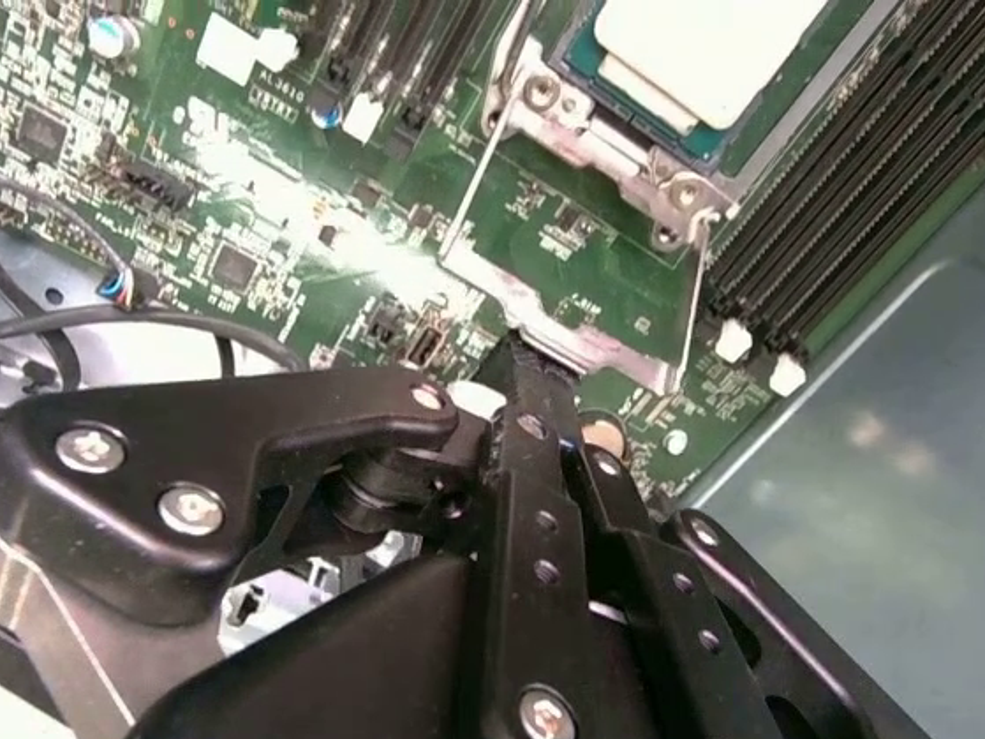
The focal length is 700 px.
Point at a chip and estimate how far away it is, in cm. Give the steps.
Position in the image: (43, 136)
Endpoints: (18, 127), (64, 144)
Size in the image = sqrt((64 - 18)^2 + (144 - 127)^2) = 49 px
Actual size: about 1.2 cm
Distance = focal length * actual size / size in the image = 700 * 1.2 / 49 = 17.1 cm
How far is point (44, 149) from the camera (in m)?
0.187
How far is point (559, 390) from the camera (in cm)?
15.5
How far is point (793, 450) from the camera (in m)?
0.207
